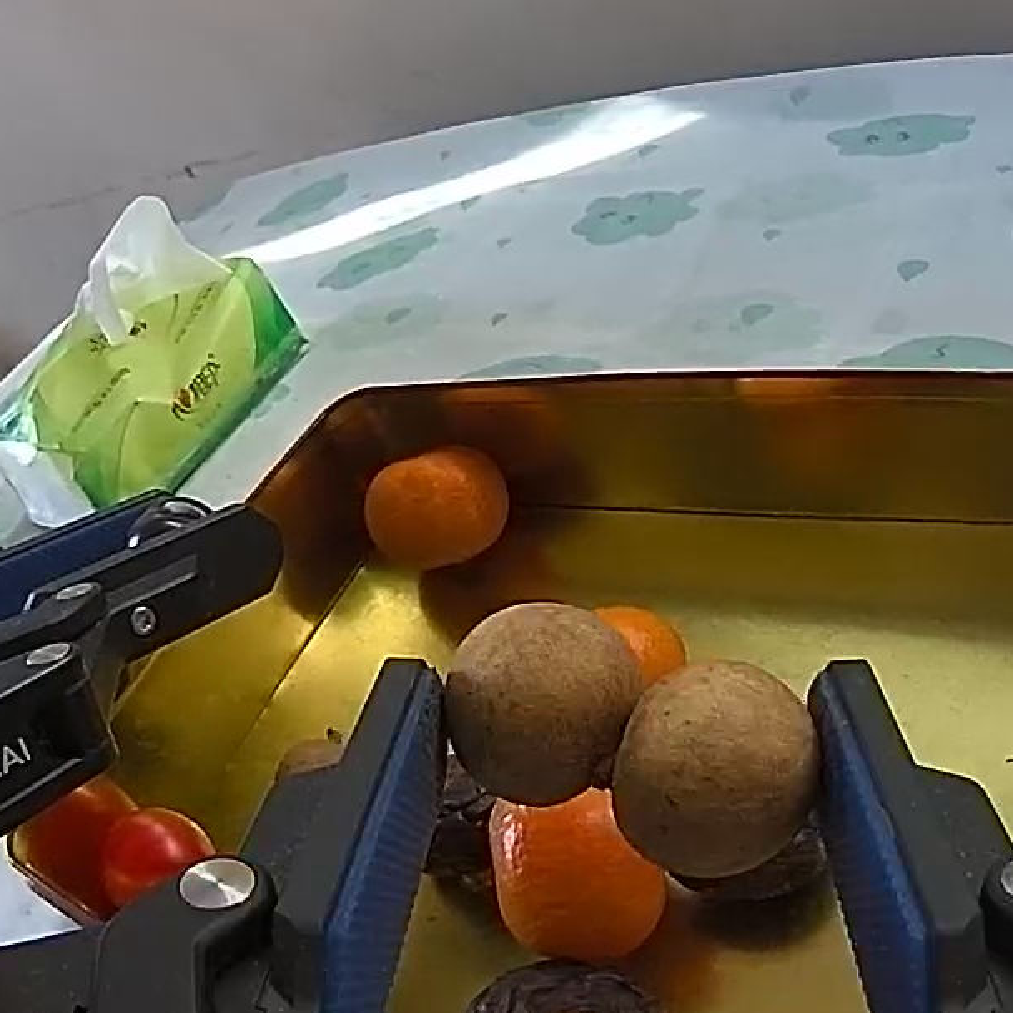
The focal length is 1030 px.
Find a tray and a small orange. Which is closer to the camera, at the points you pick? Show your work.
Tray: pixel (977, 538), depth ≈ 24.3 cm
Small orange: pixel (441, 506), depth ≈ 28.2 cm
Compare the depths: 24.3 < 28.2
Closer to the camera: tray
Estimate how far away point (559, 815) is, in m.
0.18
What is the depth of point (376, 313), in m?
0.47
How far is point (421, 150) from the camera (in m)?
0.63
